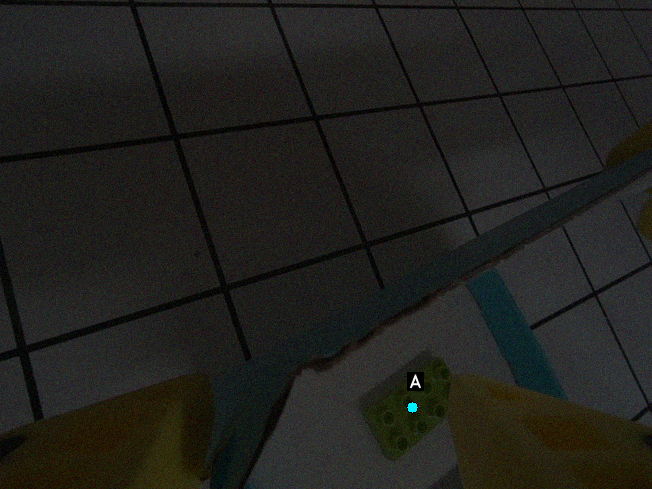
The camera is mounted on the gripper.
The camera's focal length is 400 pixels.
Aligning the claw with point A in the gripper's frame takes 51 millimeters to the right and 120 millimeters down.
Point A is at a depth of 239 millimeters.
